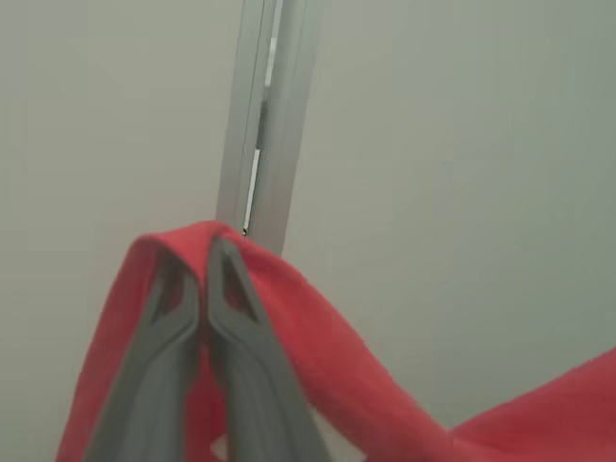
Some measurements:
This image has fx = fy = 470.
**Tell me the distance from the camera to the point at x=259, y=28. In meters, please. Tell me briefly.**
Depth: 0.416 meters.

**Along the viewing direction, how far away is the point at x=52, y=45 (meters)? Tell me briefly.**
That's 0.342 meters.

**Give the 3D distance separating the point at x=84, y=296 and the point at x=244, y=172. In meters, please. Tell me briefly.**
Somewhere around 0.189 meters.

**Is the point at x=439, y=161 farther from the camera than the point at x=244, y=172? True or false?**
True.

